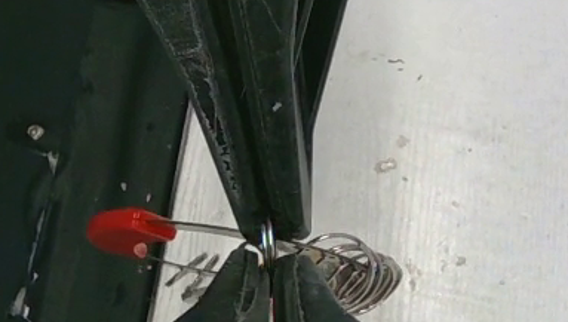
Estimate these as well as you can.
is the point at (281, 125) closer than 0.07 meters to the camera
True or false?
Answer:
false
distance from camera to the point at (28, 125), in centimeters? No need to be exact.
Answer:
35 centimeters
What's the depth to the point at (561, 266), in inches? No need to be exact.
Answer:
13 inches
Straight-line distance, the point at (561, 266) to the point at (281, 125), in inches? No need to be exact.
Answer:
10 inches
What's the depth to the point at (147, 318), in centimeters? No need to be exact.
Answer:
32 centimeters
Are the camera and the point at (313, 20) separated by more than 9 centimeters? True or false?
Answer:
true
